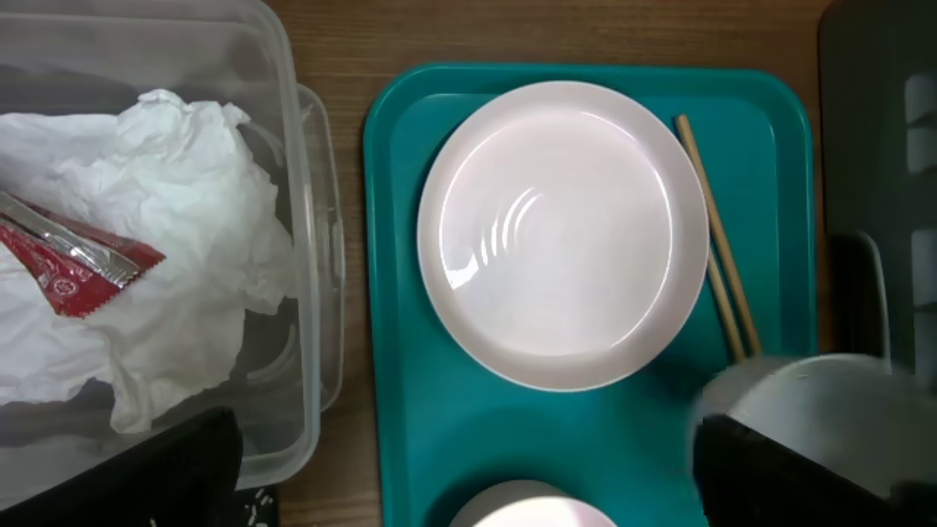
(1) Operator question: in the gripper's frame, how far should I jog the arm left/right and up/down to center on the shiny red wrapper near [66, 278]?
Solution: 7.0 in to the left / 1.0 in down
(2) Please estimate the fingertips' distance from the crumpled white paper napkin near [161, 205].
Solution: 8.5 in
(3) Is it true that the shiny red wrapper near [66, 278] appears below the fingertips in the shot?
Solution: no
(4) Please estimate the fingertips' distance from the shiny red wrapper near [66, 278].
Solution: 8.3 in
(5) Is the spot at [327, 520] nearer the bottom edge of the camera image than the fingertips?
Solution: yes
